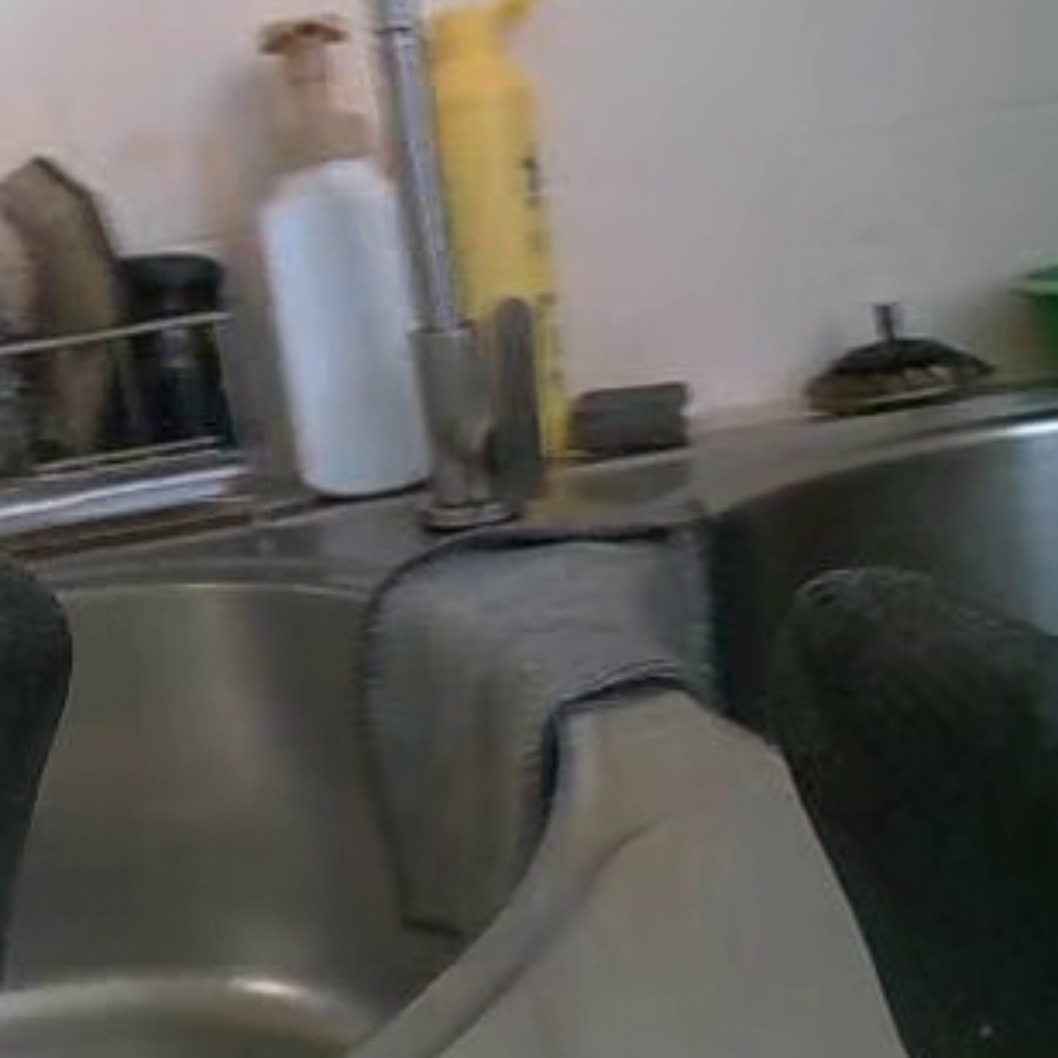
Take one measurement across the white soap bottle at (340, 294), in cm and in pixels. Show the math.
True size ≈ 19.2 cm
Edges: (298, 23), (371, 491)
Size in pixels = √((371 − 298)² + (491 − 23)²) = 474 px
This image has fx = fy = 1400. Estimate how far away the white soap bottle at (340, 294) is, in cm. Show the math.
Depth = focal length × true size / size in pixels = 1400 × 19.2 / 474 = 56.7 cm
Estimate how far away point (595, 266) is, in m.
0.627
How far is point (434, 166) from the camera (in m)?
0.505
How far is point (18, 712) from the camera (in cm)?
9.1
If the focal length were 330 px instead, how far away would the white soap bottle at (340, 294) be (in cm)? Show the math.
Depth = focal length × true size / size in pixels = 330 × 19.2 / 474 = 13.4 cm
